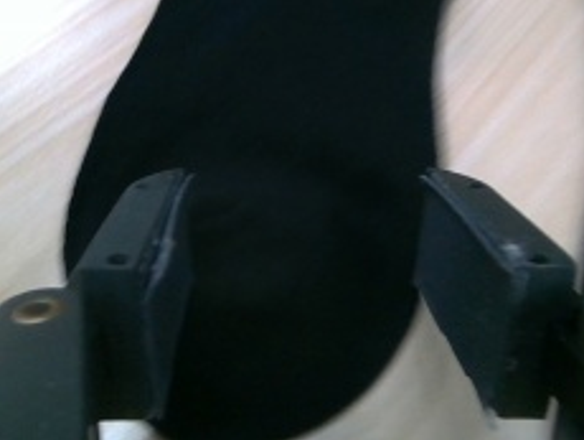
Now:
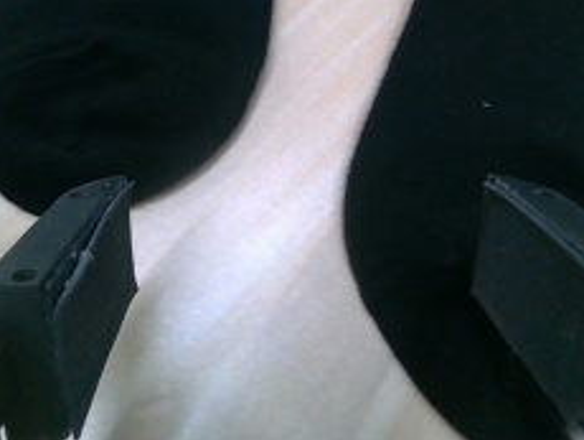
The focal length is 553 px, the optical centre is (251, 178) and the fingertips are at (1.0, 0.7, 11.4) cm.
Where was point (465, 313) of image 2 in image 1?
out of view
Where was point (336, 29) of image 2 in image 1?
[515, 171]
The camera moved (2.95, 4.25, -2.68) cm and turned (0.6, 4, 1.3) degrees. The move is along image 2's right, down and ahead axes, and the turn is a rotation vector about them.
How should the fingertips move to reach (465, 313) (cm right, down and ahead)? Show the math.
Match in image 1: out of view, so can't triangulate
Depth by eye: about 12.1 cm
Right of the camera = (x - centre x) * depth / focal length = (465 - 251) * 12.1 / 553 = 4.7 cm
Down from the camera = (y - centre y) * depth / focal length = (313 - 178) * 12.1 / 553 = 3.0 cm
Offset = (right, down, depth) - fingertips = (4.7, 3.0, 12.1) - (1.0, 0.7, 11.4) = (3.7, 2.3, 0.7) cm
Is that point where the fingertips would close? no
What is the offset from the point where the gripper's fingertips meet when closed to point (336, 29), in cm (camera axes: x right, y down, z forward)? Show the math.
Match in image 1: (515, 171)
Lens distortion: small
Without the rotation = (515, 171) rotated by (-0.6, -4, -1.3) degrees = (469, 172)
Parallax in y = 172 - 29 = 143 px
Pixels from centre = 172 - 178 = -6 px
Depth = (focal length * move down - pixels from centre * move ahead) / parallax = (553 * 4.25 - (-6) * (-2.68)) / 143 = (2350.25 - 16.08) / 143 = 2334.17 / 143 = 16.3 cm
Right of the camera = (x - centre x) * depth / focal length = (336 - 251) * 16.3 / 553 = 2.5 cm
Down from the camera = (y - centre y) * depth / focal length = (29 - 178) * 16.3 / 553 = -4.4 cm
Offset = (right, down, depth) - fingertips = (2.5, -4.4, 16.3) - (1.0, 0.7, 11.4) = (1.5, -5.1, 4.9) cm
Is that point where the fingertips would close? no
